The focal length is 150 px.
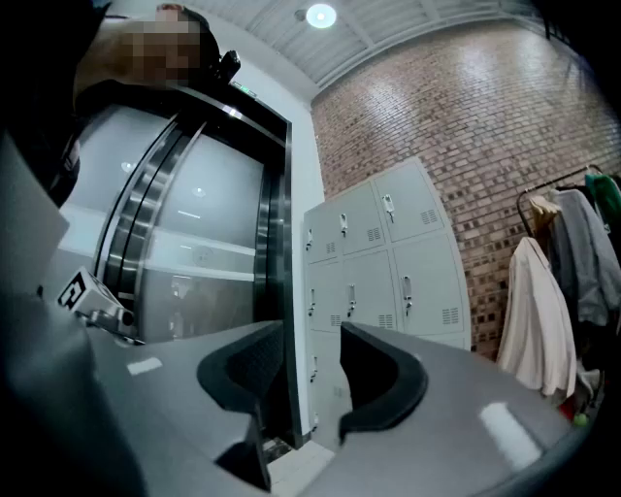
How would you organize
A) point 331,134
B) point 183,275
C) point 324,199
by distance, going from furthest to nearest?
point 331,134 > point 324,199 > point 183,275

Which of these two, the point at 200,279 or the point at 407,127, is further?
the point at 407,127

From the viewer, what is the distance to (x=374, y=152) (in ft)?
4.362

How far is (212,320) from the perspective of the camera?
71.6 centimetres

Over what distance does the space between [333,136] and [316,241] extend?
5.876ft

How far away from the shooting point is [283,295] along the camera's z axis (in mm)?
888

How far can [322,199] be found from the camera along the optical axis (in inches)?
63.73

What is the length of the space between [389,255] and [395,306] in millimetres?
247

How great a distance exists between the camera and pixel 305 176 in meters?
1.507

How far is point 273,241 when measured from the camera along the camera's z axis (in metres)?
1.093

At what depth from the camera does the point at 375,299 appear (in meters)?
0.686

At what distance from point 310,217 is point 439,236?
86.3cm

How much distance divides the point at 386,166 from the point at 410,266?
1.087 m

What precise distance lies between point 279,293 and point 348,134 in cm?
205.7

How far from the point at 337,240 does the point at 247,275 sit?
65.6 cm

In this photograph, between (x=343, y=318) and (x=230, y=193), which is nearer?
(x=343, y=318)

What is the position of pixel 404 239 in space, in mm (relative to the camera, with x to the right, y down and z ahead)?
(454, -40, 649)

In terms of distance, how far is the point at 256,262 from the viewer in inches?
41.08

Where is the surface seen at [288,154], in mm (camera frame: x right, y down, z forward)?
(-234, -947, 1343)

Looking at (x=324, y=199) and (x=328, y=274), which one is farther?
(x=324, y=199)

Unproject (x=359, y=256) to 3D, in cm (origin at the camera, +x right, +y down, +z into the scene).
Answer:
(26.8, 5.2, 79.6)

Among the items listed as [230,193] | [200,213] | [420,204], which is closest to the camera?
[420,204]

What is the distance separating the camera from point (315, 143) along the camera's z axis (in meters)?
2.044
